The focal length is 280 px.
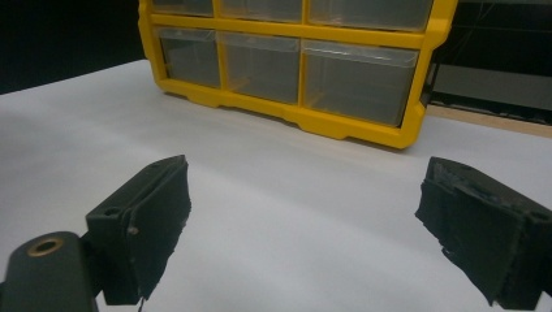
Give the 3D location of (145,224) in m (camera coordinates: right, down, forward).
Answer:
(-0.032, 0.017, 0.068)

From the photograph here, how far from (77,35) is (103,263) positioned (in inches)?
26.09

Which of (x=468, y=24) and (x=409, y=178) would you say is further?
(x=468, y=24)

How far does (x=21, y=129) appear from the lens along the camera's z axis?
36.2cm

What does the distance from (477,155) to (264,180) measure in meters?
0.23

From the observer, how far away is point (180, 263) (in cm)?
19.2

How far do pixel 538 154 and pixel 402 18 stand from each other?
8.31 inches

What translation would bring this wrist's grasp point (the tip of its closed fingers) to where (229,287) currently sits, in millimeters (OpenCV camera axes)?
(-37, 76, 64)

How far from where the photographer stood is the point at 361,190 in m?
0.25

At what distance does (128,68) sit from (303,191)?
528 millimetres

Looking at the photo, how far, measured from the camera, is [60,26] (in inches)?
20.97

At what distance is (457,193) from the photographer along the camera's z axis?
0.08 m

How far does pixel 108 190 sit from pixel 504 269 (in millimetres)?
281

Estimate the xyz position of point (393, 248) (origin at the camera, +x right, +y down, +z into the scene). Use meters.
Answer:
(0.084, 0.066, 0.200)

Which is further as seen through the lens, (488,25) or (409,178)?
(488,25)

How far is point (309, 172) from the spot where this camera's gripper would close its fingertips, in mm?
169

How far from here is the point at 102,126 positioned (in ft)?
1.21

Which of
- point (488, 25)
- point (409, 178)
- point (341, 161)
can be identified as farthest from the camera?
point (488, 25)

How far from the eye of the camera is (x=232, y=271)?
7.34 inches

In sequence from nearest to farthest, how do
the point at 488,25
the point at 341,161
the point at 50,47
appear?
the point at 341,161 < the point at 50,47 < the point at 488,25

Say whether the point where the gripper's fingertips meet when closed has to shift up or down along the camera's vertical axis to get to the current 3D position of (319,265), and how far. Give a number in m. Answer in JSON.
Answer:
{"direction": "down", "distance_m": 0.067}

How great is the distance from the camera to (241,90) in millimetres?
387

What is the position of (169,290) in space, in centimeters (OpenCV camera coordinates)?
(-6.6, 8.4, 17.5)

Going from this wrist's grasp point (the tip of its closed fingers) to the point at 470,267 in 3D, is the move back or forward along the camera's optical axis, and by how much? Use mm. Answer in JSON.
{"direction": "back", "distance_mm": 37}

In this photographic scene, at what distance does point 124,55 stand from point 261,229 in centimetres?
61.2

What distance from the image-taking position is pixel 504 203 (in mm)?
66

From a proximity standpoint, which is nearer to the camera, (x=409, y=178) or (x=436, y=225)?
(x=436, y=225)
